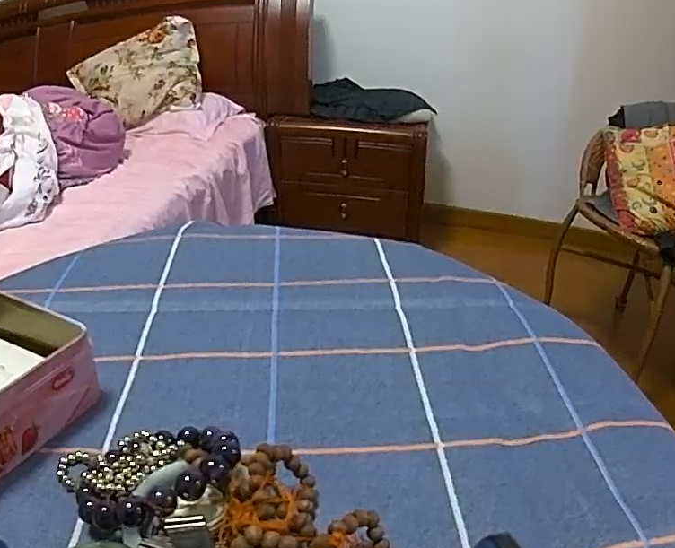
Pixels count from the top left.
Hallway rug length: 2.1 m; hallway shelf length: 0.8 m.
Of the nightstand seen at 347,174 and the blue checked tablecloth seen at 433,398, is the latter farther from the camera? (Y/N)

N.

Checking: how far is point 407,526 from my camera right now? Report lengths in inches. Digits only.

9.2

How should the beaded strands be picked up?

Gently, without tugging or tangling them.

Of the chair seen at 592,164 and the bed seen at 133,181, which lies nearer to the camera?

bed

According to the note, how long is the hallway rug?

2.1 m

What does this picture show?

It shows a bedroom with a cloth-covered table in front, holding beaded jewellery and an open tin, and a bed, a nightstand and a chair behind it.

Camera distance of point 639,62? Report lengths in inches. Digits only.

71.9

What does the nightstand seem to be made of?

It seems to be made of dark, reddish-brown wood.

